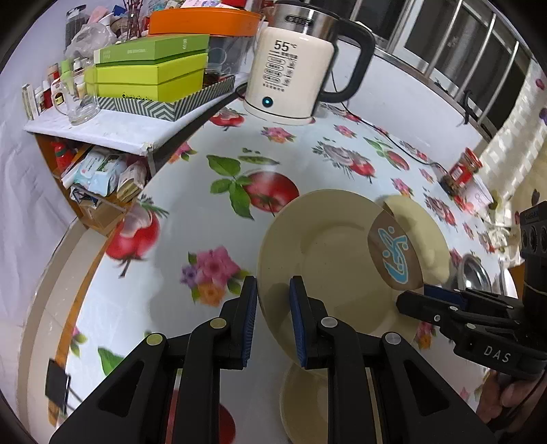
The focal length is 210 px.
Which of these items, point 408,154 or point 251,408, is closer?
point 251,408

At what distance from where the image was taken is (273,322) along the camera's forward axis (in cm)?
11.5

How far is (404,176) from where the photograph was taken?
0.364 meters

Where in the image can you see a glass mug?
(79,106)

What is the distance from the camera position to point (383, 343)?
6.1 cm

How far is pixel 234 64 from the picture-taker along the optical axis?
1.535 feet

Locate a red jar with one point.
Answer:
[462,171]

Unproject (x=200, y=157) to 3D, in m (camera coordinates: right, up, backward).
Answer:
(-0.093, 0.094, -0.251)

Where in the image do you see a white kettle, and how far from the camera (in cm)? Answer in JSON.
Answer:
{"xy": [291, 75], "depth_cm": 27.4}

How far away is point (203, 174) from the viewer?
0.236 meters

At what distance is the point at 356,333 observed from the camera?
0.225 ft

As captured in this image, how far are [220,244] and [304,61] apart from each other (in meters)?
0.303

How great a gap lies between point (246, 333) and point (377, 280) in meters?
0.125

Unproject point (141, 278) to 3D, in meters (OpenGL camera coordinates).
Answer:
(-0.115, -0.043, -0.155)

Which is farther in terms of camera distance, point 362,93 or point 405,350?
point 362,93

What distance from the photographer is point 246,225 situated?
0.210m

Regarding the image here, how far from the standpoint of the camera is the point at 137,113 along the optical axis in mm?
294

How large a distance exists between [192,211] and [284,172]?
12.9cm

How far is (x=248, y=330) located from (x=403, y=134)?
0.758m

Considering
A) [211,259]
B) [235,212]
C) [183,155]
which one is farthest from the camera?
[183,155]
